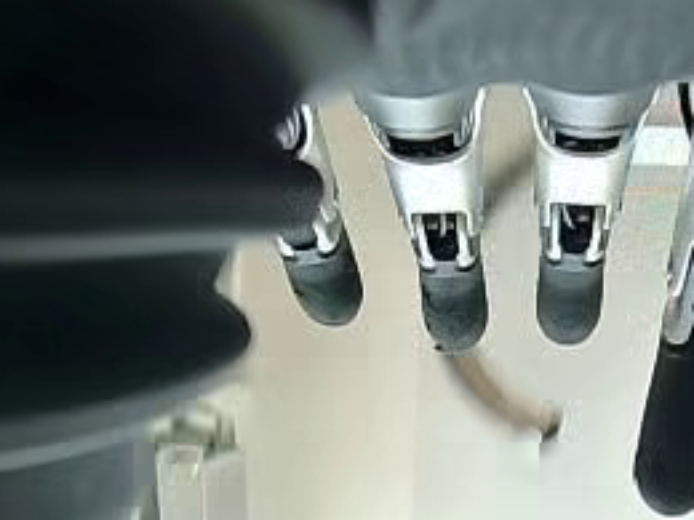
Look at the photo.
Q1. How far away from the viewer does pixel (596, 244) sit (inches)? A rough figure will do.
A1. 7 inches from the camera.

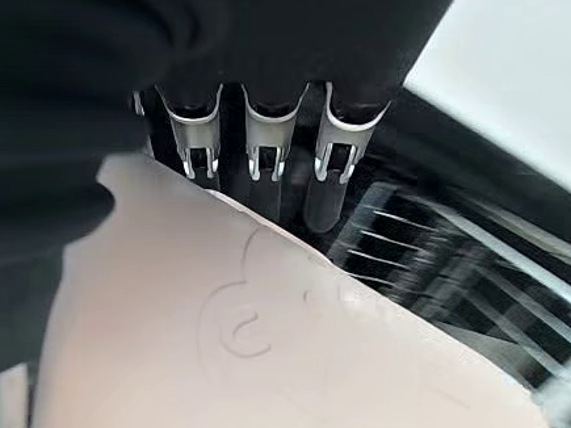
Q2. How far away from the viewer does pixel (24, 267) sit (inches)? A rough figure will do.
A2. 2 inches from the camera.

